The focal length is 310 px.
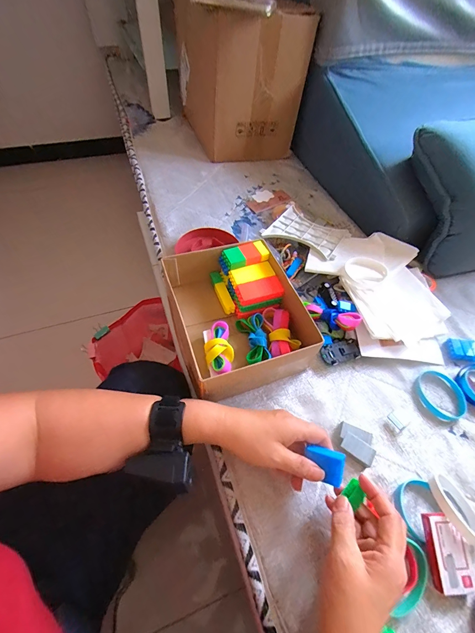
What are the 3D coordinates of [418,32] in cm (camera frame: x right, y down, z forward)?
(38.8, -60.7, 66.3)

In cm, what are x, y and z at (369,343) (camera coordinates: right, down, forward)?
(20.3, 4.1, 47.7)

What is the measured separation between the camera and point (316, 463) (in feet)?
1.096

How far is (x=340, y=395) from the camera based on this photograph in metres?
0.441

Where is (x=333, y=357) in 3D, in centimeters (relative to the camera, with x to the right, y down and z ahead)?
(14.3, 6.0, 46.0)

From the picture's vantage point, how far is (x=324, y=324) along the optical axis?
49.1cm

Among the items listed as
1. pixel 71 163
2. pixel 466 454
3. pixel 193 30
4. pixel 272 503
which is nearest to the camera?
pixel 272 503

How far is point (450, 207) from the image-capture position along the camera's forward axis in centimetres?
50.6

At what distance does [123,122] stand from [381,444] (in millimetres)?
989

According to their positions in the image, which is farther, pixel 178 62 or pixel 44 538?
pixel 178 62

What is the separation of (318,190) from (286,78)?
249 mm

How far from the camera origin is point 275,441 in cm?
33.0

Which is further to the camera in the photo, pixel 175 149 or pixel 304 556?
pixel 175 149

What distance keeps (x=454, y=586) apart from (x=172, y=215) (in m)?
0.691

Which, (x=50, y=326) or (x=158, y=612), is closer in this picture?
(x=158, y=612)

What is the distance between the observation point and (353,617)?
0.797ft

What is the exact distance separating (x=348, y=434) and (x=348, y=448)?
0.054ft

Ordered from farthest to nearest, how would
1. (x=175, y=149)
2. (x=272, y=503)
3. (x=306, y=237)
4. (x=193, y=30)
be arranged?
(x=175, y=149), (x=193, y=30), (x=306, y=237), (x=272, y=503)

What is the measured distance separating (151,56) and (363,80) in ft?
1.745

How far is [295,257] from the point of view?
0.579 metres

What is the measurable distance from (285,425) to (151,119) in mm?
947

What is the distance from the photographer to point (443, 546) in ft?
1.067

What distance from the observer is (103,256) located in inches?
43.55
